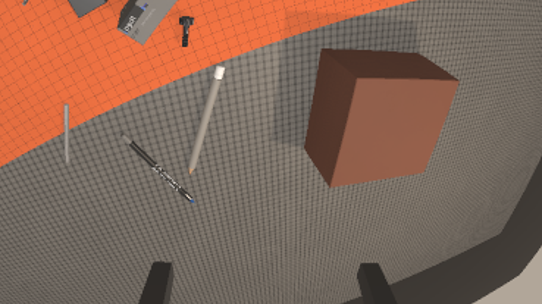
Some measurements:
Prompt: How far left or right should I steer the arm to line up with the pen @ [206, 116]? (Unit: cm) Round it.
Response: It comes to 5 cm left.

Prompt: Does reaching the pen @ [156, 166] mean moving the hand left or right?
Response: Easy: left.

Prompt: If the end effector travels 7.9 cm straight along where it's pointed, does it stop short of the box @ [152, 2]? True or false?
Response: True.

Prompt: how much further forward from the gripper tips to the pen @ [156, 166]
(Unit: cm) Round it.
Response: Estimated 27 cm.

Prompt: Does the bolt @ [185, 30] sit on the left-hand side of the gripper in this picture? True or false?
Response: True.

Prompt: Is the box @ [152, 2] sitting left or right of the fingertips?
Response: It's left for the box @ [152, 2].

